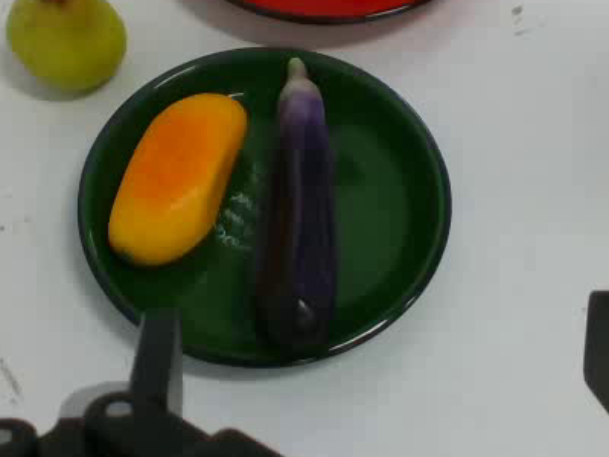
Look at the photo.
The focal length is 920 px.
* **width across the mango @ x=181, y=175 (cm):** 6
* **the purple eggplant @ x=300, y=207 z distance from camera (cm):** 53
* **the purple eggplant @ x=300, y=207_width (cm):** 4
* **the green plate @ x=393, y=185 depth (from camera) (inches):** 23
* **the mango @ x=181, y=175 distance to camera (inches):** 21
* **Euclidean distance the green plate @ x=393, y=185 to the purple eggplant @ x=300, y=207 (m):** 0.08
